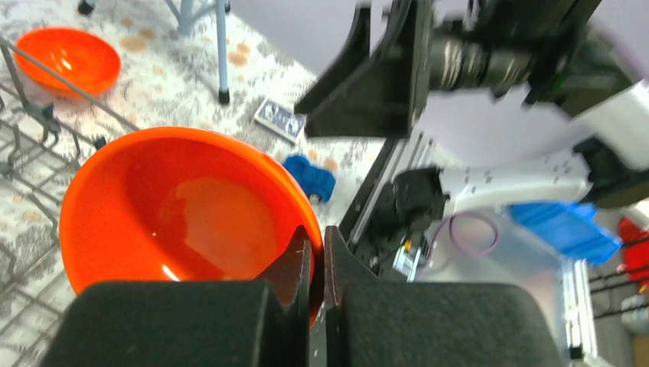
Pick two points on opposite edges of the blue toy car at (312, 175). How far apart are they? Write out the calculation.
Actual size ≈ 9.2 cm
Opposite edges: (296, 155), (330, 198)
Size in the image = √((330 - 296)² + (198 - 155)²) = 55 px
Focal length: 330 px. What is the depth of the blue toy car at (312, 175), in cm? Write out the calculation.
Distance from the camera = focal length · actual size / size in the image = 330 · 9.2 / 55 = 55.2 cm
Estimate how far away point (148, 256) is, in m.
0.17
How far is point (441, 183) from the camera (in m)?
0.48
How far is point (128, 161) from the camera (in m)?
0.14
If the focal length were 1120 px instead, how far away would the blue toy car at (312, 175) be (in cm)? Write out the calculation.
Distance from the camera = focal length · actual size / size in the image = 1120 · 9.2 / 55 = 187.3 cm
